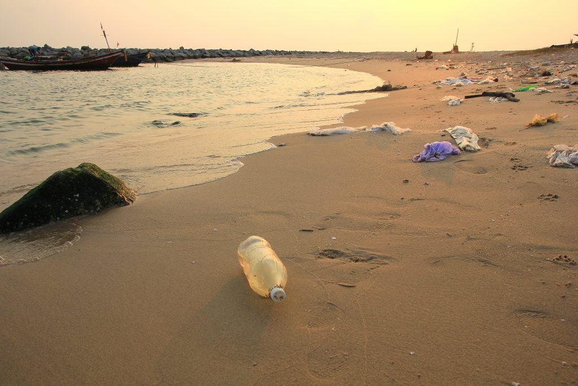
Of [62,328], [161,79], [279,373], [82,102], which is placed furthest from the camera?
[161,79]

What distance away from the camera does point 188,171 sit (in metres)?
4.16

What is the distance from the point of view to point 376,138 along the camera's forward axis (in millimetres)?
4758

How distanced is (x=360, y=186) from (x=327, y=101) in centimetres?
742

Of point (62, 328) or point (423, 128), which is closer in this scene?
point (62, 328)

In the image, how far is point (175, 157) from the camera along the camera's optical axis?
4.86m

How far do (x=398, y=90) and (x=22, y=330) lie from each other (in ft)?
38.6

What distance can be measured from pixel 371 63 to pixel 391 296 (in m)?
30.9

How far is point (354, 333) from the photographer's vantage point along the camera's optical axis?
5.11ft

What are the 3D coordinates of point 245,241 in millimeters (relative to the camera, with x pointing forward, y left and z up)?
(2180, 282, -313)

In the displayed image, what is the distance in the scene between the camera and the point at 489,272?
1.90m

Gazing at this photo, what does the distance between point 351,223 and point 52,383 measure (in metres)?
1.93

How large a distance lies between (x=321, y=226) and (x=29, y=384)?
182 centimetres

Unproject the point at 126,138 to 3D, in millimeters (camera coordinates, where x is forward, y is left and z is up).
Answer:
(6426, 3085, 1030)

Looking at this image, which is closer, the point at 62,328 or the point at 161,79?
the point at 62,328

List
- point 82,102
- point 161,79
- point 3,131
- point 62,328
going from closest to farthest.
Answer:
point 62,328 → point 3,131 → point 82,102 → point 161,79

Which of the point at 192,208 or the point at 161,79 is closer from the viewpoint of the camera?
the point at 192,208

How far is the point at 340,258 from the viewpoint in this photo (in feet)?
6.99

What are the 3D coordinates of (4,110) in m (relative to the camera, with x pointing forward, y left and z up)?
(9.38, 7.90, 2.29)

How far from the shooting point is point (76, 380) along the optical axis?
4.59 ft

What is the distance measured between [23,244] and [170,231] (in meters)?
1.07

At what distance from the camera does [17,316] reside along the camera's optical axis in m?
1.76

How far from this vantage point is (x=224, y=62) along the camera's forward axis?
4197 centimetres
